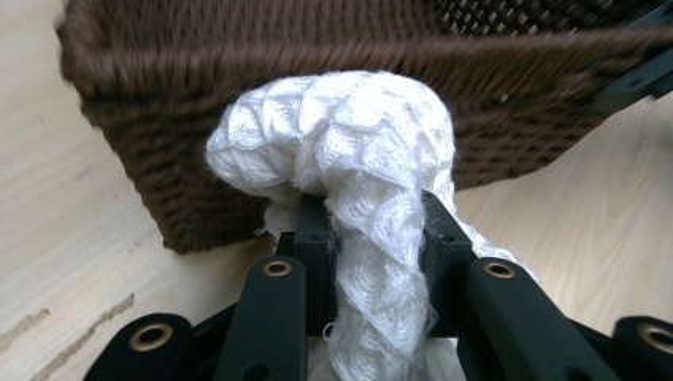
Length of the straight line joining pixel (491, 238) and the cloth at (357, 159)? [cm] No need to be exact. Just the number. 18
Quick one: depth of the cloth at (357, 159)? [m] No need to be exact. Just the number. 0.07
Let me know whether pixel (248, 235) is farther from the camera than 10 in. No
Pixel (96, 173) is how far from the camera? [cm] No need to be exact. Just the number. 20
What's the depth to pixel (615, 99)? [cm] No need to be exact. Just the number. 16
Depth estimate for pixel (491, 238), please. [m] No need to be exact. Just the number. 0.22
